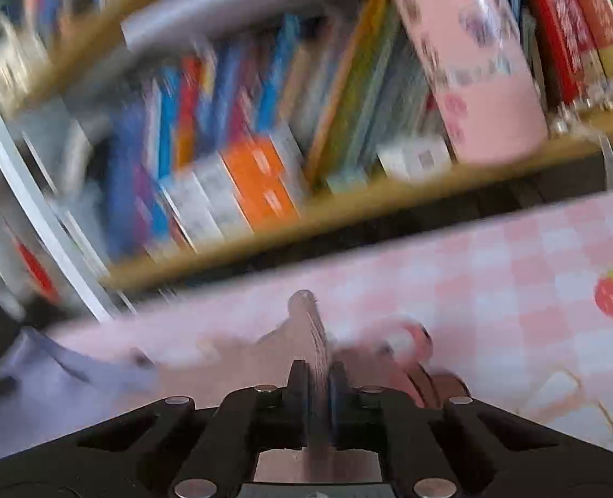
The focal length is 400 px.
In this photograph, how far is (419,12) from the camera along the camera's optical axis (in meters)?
0.25

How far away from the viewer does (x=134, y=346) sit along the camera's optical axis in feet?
1.30

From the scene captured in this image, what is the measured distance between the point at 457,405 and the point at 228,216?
14.04 inches

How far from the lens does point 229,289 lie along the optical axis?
411 mm

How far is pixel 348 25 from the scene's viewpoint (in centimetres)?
34.6

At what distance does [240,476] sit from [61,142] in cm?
65.3

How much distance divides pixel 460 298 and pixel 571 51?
25.5cm

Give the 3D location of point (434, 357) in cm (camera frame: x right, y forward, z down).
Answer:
(6.8, 20.4, 5.7)

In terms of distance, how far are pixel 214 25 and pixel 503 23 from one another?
0.24 meters

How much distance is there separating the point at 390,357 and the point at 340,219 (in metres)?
0.17

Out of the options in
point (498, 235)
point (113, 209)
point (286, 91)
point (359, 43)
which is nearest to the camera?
point (498, 235)

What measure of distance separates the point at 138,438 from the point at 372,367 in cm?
16.7

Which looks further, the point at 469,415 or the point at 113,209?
the point at 113,209

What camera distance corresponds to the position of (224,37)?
37.2 centimetres

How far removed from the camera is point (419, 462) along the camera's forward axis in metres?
0.06

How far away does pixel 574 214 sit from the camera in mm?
249

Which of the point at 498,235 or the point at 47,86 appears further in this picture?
the point at 47,86

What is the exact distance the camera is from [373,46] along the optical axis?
1.106 feet

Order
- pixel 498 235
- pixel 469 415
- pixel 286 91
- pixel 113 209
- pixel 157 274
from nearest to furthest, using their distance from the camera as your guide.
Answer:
pixel 469 415 < pixel 498 235 < pixel 286 91 < pixel 157 274 < pixel 113 209

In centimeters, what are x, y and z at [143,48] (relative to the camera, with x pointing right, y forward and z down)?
(-14.8, 31.8, -18.4)

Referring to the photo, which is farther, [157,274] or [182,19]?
[157,274]

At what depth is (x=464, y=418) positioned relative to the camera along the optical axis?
0.08 m

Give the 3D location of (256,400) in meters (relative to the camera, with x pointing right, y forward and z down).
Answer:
(-0.012, 0.092, 0.036)
